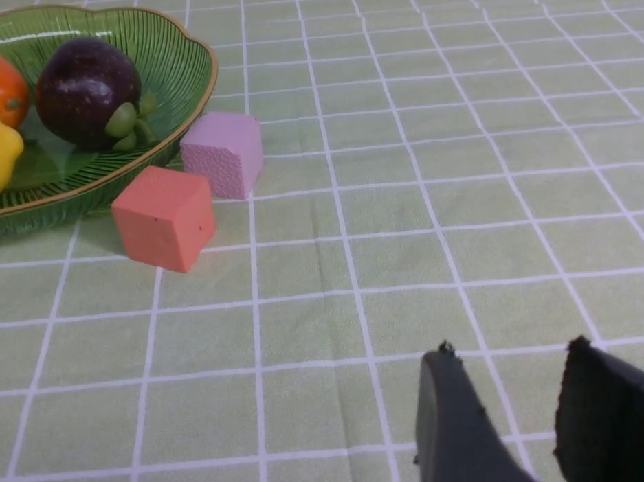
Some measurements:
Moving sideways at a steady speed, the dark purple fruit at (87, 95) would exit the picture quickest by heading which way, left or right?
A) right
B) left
B)

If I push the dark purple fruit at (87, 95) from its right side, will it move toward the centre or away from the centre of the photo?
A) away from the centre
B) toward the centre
A)

